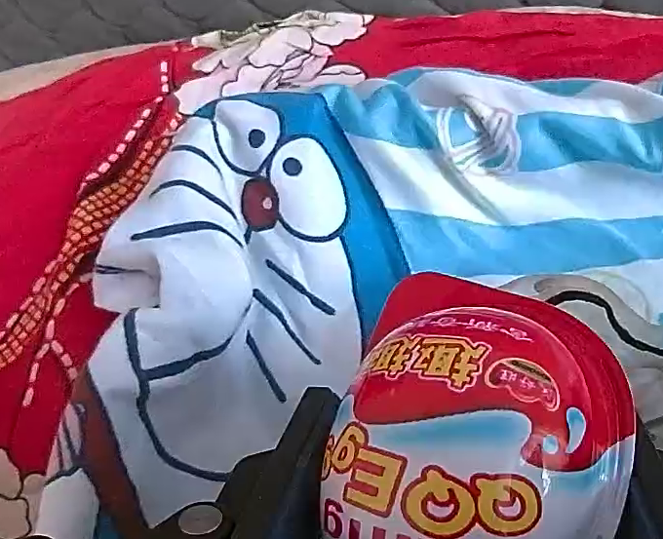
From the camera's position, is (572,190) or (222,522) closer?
(222,522)

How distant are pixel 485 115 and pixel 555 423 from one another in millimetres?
138

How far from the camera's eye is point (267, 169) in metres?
0.198

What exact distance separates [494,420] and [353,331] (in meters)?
0.114

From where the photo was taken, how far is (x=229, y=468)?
165 millimetres

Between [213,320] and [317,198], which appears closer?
[213,320]

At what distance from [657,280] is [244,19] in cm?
34.9

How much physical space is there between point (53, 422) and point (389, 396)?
5.74 inches

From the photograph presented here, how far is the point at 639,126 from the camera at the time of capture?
17.8 cm

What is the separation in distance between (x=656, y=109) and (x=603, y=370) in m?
0.131

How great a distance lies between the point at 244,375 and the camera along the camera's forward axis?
177 millimetres

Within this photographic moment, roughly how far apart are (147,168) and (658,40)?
262mm

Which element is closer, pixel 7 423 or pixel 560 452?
pixel 560 452

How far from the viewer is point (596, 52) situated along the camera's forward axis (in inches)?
10.58

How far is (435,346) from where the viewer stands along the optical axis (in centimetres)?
8.8

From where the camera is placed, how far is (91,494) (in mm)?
123

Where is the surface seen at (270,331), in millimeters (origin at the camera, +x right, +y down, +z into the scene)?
(-19, 19, 187)

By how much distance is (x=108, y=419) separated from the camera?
132mm

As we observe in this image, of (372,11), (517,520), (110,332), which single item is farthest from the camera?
(372,11)

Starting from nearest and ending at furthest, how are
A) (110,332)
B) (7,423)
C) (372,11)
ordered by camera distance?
(110,332) < (7,423) < (372,11)

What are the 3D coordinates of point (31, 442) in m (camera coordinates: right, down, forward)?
(-0.103, 0.057, 0.179)

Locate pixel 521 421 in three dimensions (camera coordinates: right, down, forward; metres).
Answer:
(0.025, 0.021, 0.076)

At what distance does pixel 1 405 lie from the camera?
18.9cm
